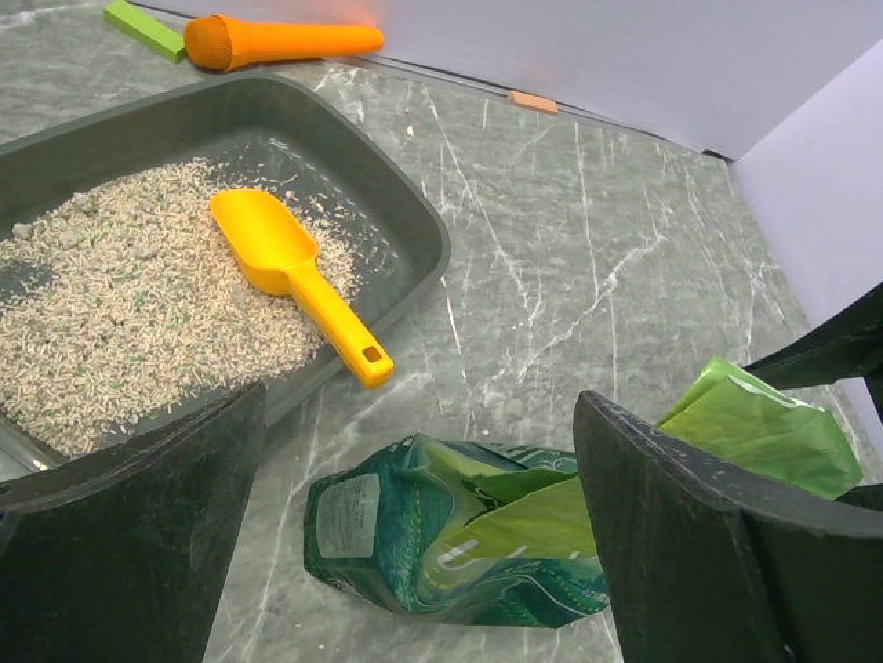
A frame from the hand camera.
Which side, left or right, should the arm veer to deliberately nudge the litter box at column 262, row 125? left
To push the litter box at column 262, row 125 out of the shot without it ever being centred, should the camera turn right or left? right
